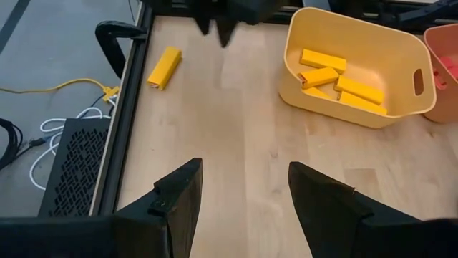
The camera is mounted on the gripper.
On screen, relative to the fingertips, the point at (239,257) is lower.
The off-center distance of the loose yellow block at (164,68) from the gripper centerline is 11 cm to the left.
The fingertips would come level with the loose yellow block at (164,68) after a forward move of 27 cm.
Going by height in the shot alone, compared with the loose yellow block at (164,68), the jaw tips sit lower.
